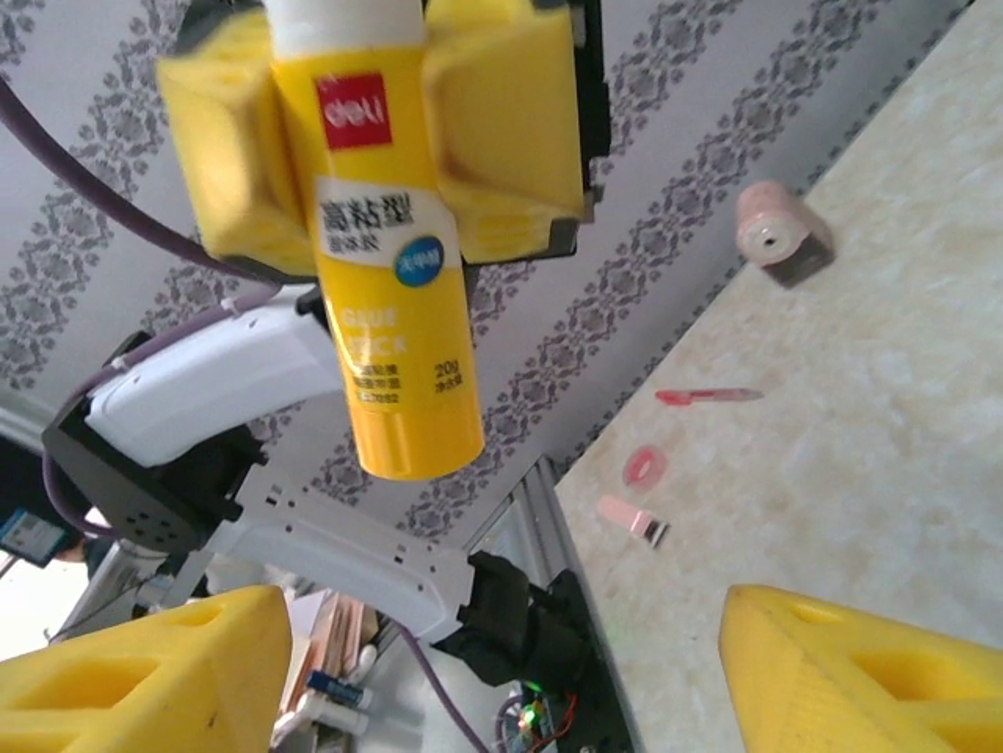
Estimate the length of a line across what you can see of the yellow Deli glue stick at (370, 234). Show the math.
Physical size ~ 2.3 cm
Edge pixels: (313, 244), (453, 222)
Apparent size = sqrt((453 - 313)**2 + (244 - 222)**2) = 142 px
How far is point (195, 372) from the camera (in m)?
0.326
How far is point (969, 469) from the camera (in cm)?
37.1
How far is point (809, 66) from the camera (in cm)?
68.2
